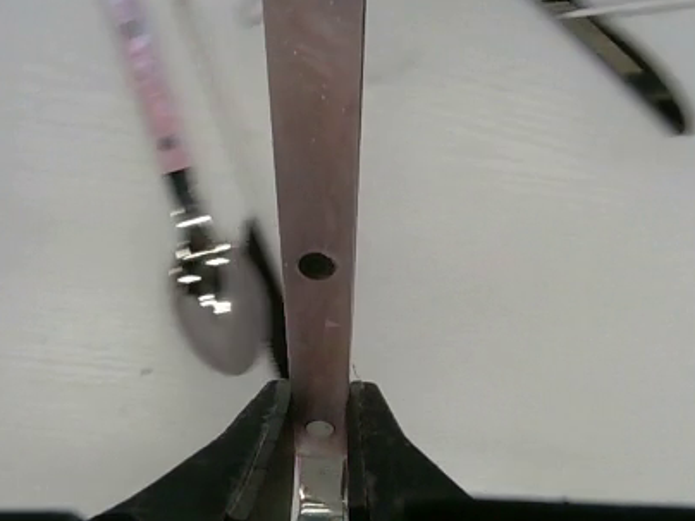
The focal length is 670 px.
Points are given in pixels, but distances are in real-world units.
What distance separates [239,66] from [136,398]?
0.549 feet

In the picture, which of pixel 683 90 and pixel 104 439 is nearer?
pixel 104 439

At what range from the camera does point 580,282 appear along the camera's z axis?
0.39m

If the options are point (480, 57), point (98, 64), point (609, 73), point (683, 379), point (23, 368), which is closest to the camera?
point (98, 64)

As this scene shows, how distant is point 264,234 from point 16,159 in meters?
0.11

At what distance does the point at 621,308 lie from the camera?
0.40 meters

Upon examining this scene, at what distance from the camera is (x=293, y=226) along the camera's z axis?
0.10m

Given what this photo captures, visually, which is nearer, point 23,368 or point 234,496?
point 234,496

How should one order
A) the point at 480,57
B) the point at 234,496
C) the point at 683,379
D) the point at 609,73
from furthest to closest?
the point at 683,379
the point at 609,73
the point at 480,57
the point at 234,496

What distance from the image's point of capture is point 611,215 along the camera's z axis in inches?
15.13

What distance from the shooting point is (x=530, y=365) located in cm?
39.4

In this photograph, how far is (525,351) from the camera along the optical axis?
391 mm

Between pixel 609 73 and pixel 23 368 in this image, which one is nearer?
pixel 23 368

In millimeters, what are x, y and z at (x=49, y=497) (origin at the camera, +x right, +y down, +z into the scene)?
(-152, 121, 331)

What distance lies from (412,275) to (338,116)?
0.890 feet

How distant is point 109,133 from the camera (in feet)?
0.98

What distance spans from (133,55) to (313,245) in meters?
0.23

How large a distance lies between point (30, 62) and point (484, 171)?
8.58 inches

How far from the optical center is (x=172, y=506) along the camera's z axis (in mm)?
77

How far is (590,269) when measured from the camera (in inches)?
15.33

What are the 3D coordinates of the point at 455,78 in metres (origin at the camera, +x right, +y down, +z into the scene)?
(0.053, -0.089, 0.339)

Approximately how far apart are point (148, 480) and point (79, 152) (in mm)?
170

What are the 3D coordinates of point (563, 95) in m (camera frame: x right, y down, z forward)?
(0.112, -0.085, 0.358)
